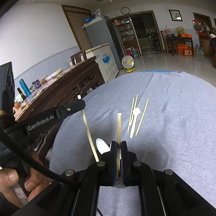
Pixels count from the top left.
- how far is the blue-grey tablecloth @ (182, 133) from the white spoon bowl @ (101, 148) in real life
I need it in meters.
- about 0.249 m
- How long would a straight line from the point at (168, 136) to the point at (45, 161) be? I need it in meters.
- about 0.575 m
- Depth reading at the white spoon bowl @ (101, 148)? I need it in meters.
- about 0.149 m
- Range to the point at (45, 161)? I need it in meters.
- about 0.412 m
